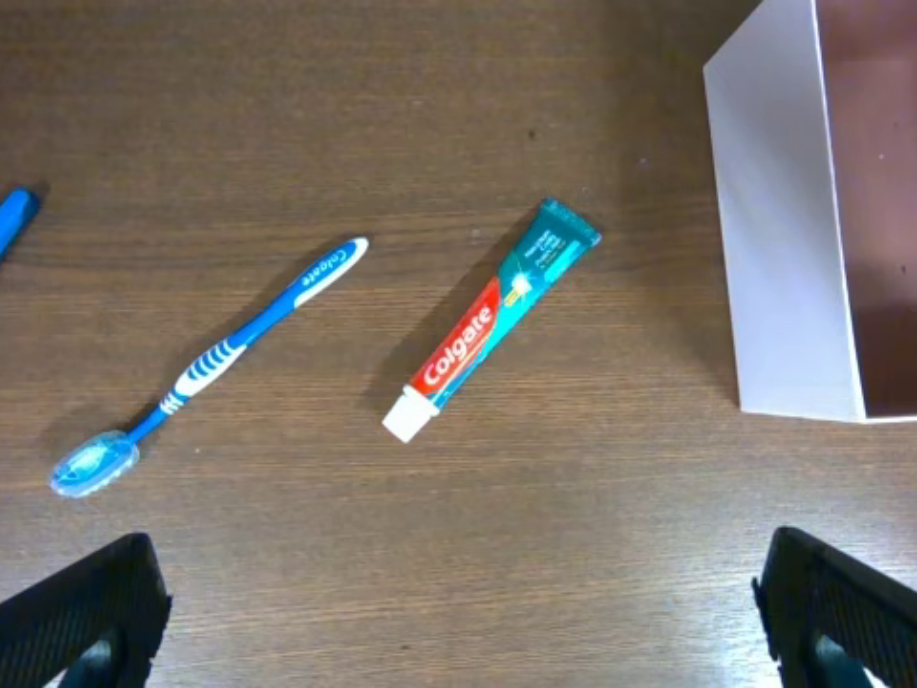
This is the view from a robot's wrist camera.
Query: Going 500 mm along the direction the fingers point: short of the toothpaste tube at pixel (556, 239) still? True or false?
Result: false
Query: The blue-white toothbrush at pixel (104, 459) — how far ahead of the fingertips along the approach axis in mm? Just the number.
Result: 165
Query: How far should you strafe to line up with the blue-white toothbrush at pixel (104, 459) in mm? Just the number. Positive means right.
Result: -170
Query: Please say if the toothpaste tube is on the left or right of the tool.
Result: right
